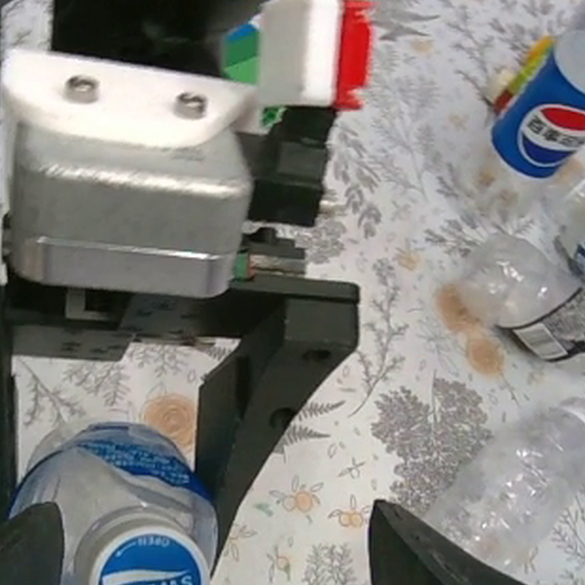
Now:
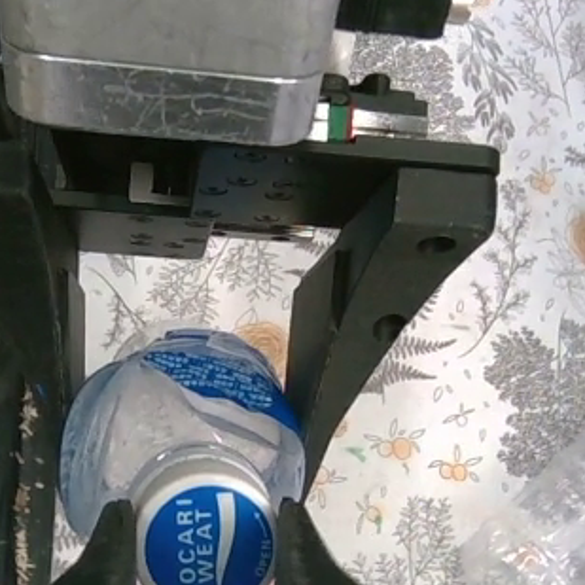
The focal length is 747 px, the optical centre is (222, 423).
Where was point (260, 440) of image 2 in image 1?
[180, 505]
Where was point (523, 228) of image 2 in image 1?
[395, 300]
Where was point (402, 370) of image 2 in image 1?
[299, 431]
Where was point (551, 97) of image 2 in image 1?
[409, 187]
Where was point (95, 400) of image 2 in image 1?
[38, 481]
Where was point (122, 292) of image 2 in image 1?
[39, 373]
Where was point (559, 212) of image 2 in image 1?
[424, 285]
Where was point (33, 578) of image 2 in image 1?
out of view
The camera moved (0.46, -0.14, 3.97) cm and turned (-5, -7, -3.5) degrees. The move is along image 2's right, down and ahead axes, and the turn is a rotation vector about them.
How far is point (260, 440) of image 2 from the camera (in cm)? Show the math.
Match in image 1: (180, 505)
Lens distortion: small
With the camera's turn undone = (180, 505) rotated by (5, 7, 3.5) degrees = (268, 440)
Parallax in x = 268 - 260 = 8 px, too small to triangulate
Estimated depth ≈ 18.3 cm
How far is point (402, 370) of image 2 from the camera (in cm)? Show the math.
Match in image 1: (299, 431)
Lens distortion: small
With the camera's turn undone = (299, 431) rotated by (5, 7, 3.5) degrees = (395, 373)
Parallax in x = 395 - 402 = -7 px, too small to triangulate
Estimated depth ≈ 44.7 cm
